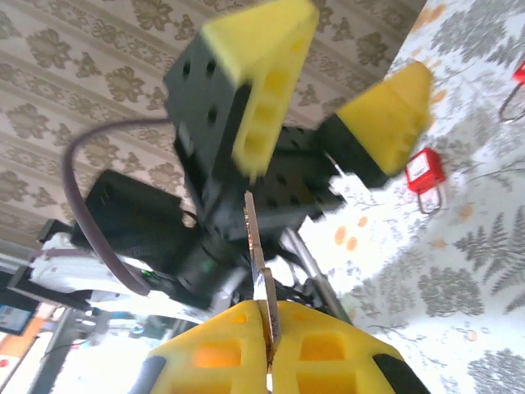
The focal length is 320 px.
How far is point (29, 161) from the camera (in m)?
0.624
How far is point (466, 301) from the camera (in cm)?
29.3
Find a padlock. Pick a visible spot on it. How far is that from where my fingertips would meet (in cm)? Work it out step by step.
Where the fingertips would meet: pixel (268, 318), depth ≈ 9.3 cm
Padlock: pixel (423, 170), depth ≈ 38.0 cm
Ahead = object depth - fingertip depth = 38.0 - 9.3 = 28.7 cm
Right of the fingertips ≈ 18.8 cm
Down from the fingertips ≈ -6.7 cm
Straight-line distance = sqrt(ahead^2 + right^2 + down^2) = sqrt(28.7^2 + 18.8^2 + (-6.7)^2) = 35.0 cm
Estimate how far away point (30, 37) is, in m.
0.555
